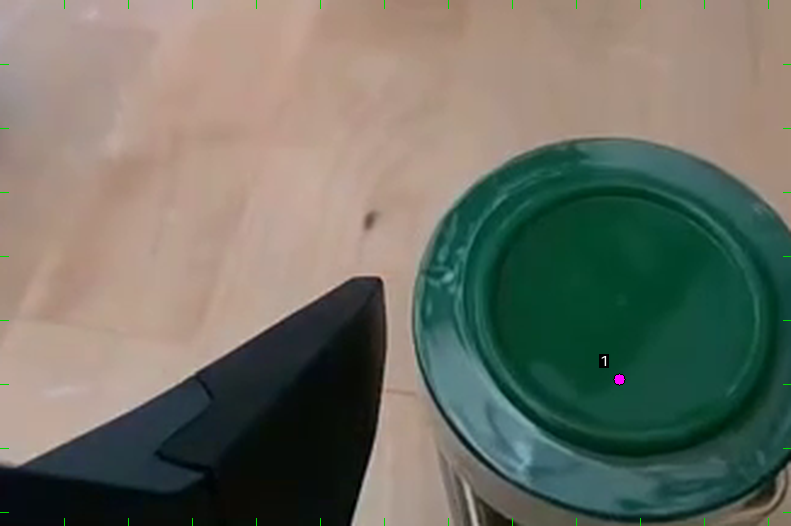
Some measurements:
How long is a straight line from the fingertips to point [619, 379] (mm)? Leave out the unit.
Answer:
32
